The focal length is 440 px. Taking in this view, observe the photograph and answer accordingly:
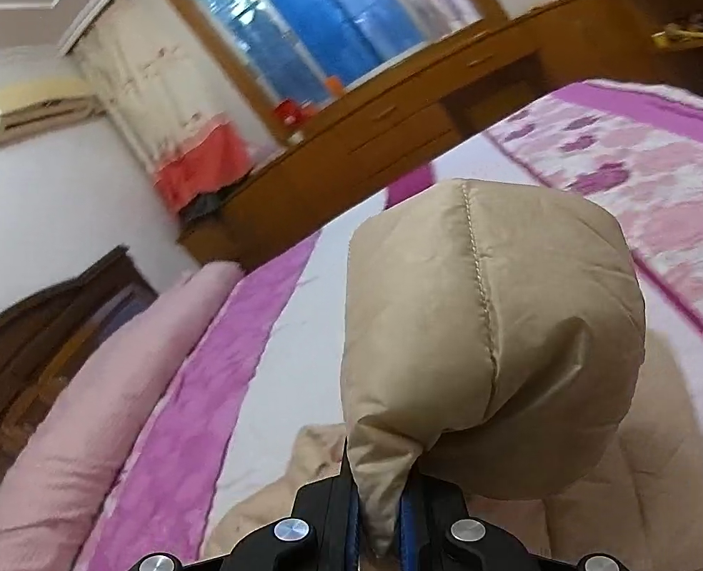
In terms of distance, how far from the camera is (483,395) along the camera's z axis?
8.6cm

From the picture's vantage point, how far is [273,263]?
5.441 feet

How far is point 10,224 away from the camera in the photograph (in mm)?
1501

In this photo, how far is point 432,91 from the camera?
1.98 meters

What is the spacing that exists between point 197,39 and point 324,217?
4.872 ft

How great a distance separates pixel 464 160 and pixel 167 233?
188.8 cm

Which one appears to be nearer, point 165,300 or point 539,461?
point 539,461

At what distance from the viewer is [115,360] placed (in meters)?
1.20

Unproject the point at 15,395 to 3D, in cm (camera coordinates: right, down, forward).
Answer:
(-120.8, 34.1, 116.9)

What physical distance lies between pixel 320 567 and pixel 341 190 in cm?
226.2

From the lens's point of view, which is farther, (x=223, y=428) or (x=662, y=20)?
(x=662, y=20)

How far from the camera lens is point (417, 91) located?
2.00 metres

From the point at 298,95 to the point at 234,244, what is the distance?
3.398ft

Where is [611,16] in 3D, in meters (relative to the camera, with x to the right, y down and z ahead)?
(1.145, -1.294, 1.445)

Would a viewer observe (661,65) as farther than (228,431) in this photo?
Yes

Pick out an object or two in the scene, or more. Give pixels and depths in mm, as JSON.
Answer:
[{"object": "pillow roll", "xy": [96, 400], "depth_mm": 1018}]

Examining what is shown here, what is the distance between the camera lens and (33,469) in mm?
777

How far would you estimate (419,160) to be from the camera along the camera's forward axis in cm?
214.8
